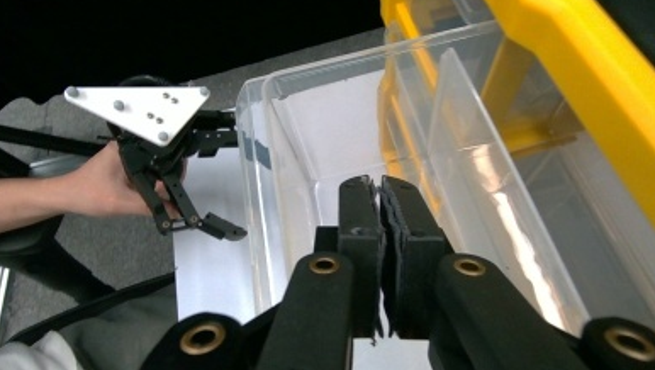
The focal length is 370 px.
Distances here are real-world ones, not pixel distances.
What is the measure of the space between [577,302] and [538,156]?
0.128 meters

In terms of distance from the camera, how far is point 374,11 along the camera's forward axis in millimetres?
1186

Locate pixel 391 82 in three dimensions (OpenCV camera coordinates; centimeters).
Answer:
(2.6, -4.2, 15.0)

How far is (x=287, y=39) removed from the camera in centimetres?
121.5

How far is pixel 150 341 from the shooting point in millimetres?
459

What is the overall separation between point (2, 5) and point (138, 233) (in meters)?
0.691

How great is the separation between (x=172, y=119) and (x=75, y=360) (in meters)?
0.354

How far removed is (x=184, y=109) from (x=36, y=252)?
273mm

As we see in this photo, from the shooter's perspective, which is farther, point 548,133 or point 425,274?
point 548,133

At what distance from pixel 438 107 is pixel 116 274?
1.227 meters

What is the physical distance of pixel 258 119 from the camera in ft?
0.421

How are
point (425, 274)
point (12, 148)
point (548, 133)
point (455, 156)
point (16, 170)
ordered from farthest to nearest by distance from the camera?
point (12, 148), point (16, 170), point (548, 133), point (455, 156), point (425, 274)

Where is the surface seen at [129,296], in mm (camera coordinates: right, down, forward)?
(-308, 174, 585)

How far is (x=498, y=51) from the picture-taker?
0.138 m

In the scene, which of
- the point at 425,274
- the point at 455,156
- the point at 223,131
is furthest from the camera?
the point at 223,131

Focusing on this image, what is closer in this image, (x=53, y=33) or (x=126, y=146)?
(x=126, y=146)

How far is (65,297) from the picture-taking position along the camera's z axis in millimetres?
1150

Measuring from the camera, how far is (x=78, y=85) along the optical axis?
1216 mm

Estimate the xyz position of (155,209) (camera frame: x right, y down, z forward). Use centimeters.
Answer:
(-14.4, 2.1, 31.3)

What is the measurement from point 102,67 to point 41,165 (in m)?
0.429

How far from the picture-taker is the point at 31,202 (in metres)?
0.358

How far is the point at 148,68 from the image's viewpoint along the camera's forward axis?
1206 millimetres
